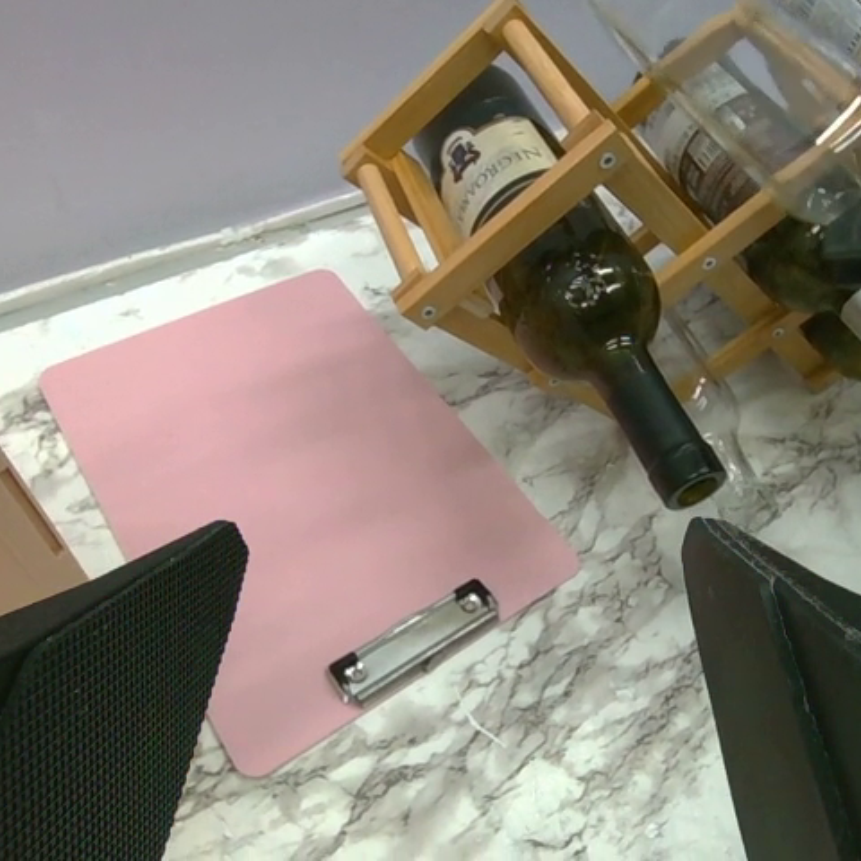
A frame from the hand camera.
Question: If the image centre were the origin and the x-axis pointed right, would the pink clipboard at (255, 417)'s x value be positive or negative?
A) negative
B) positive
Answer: A

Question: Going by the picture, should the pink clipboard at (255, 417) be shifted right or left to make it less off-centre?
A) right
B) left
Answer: A

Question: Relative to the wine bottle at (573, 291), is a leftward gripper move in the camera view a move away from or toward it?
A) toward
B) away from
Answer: B

